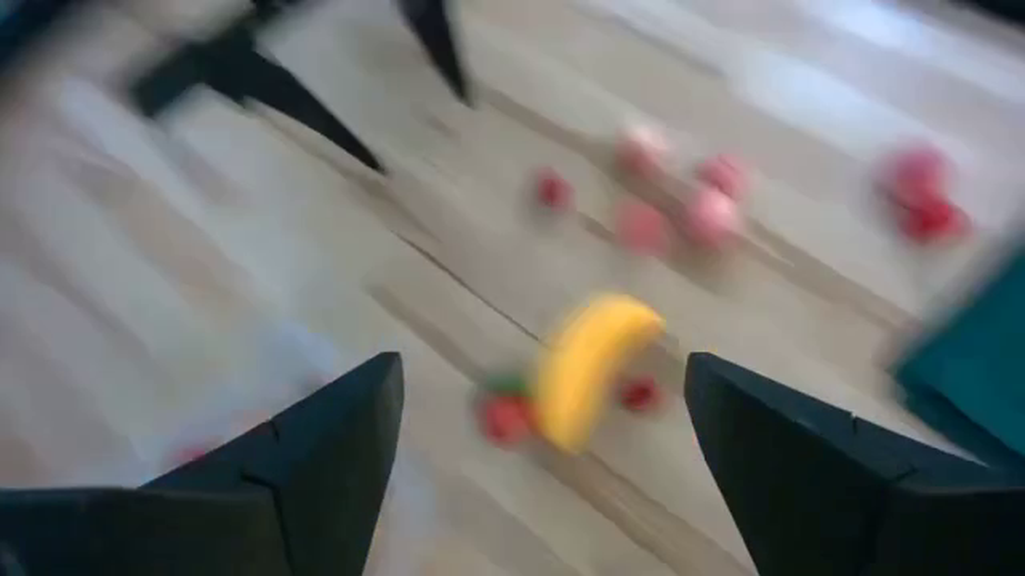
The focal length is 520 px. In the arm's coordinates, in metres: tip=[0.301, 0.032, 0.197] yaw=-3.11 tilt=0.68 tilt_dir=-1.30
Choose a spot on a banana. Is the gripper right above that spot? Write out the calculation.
Banana: at (610, 328)
Where the gripper would land: (597, 421)
Gap right in the image ~ 0.011 m
Gap up in the image ~ 0.050 m
Image right, in the arm's axes = (cos(yaw), sin(yaw)) = (cos(-3.11), sin(-3.11)) = (-1.000, -0.032)
Image up, in the arm's axes = (-sin(yaw), cos(yaw)) = (0.032, -1.000)
Move = gap right * image right + gap up * image up = 0.011 * (-1.000, -0.032) + 0.050 * (0.032, -1.000) = (-0.009, -0.050) m
New position = tip + move = (0.301, 0.032) + (-0.009, -0.050) = (0.292, -0.018) m
Length of the move = sqrt((-0.009)**2 + (-0.050)**2) = 0.051 m
Lined up (within 0.02 m)? 0.051 >= 0.02, so no
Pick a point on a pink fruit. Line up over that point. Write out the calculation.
Pink fruit: at (643, 229)
Where the gripper would land: (597, 421)
Gap right in the image ~ 0.034 m
Gap up in the image ~ 0.113 m
Image right, in the arm's axes = (cos(yaw), sin(yaw)) = (cos(-3.11), sin(-3.11)) = (-1.000, -0.032)
Image up, in the arm's axes = (-sin(yaw), cos(yaw)) = (0.032, -1.000)
Move = gap right * image right + gap up * image up = 0.034 * (-1.000, -0.032) + 0.113 * (0.032, -1.000) = (-0.030, -0.114) m
New position = tip + move = (0.301, 0.032) + (-0.030, -0.114) = (0.271, -0.082) m
Length of the move = sqrt((-0.030)**2 + (-0.114)**2) = 0.118 m
Lined up before moving (within 0.02 m)? 0.118 >= 0.02, so no
